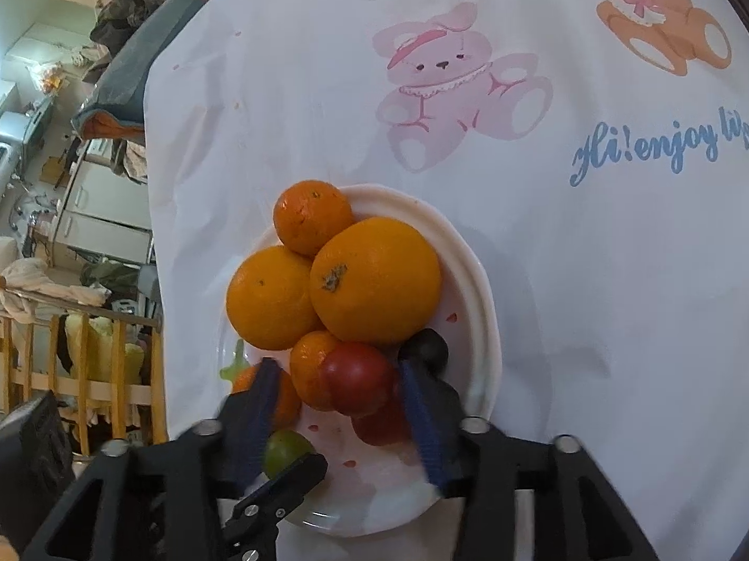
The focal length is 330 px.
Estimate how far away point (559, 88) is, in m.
0.112
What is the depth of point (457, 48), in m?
0.159
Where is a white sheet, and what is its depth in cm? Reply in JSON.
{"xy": [253, 72], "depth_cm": 31.2}
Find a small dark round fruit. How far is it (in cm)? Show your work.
Location: (426, 345)
Endpoints: (406, 341), (448, 358)
Apparent span = sqrt((448 - 406)^2 + (358 - 341)^2) = 45 px
Actual span: about 2.0 cm
Distance = focal length * actual span / apparent span = 330 * 2.0 / 45 = 14.7 cm
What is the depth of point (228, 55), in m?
0.352
